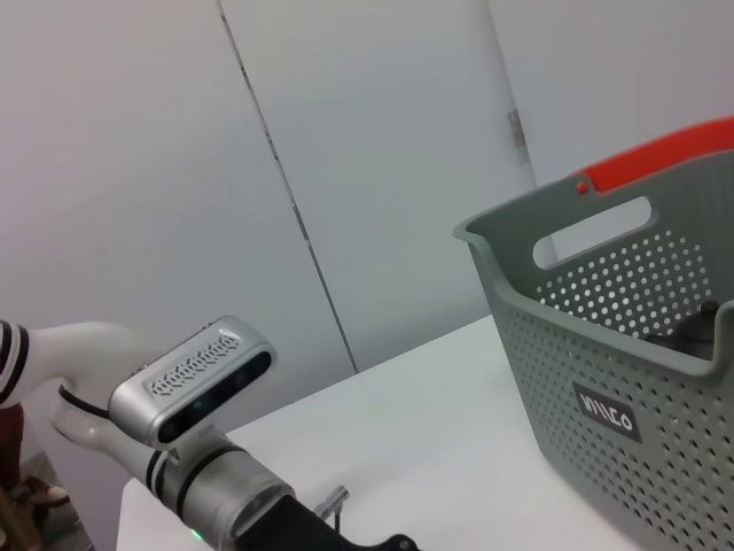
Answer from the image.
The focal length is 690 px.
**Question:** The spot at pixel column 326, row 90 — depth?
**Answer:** I'd say 83.9 cm.

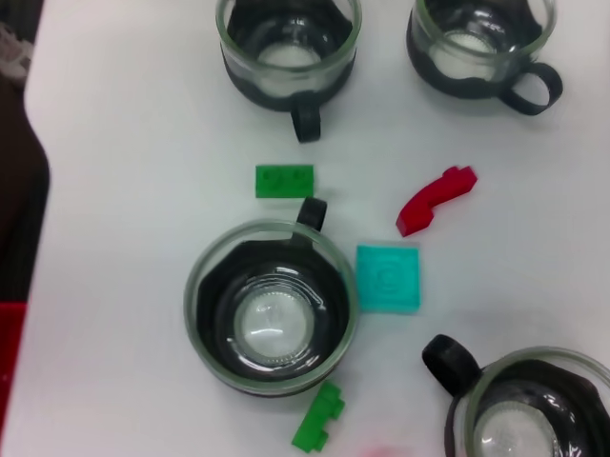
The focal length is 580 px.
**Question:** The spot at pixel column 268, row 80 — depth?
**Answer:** I'd say 30.3 cm.

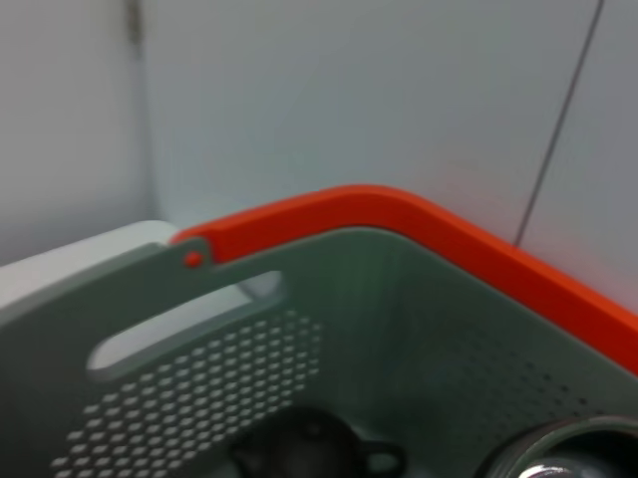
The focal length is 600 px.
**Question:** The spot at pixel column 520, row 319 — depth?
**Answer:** I'd say 31.6 cm.

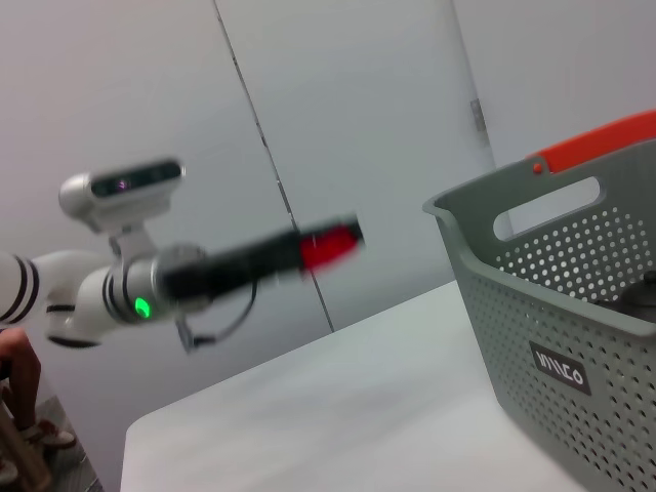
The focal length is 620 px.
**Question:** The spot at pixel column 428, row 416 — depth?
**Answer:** I'd say 57.0 cm.

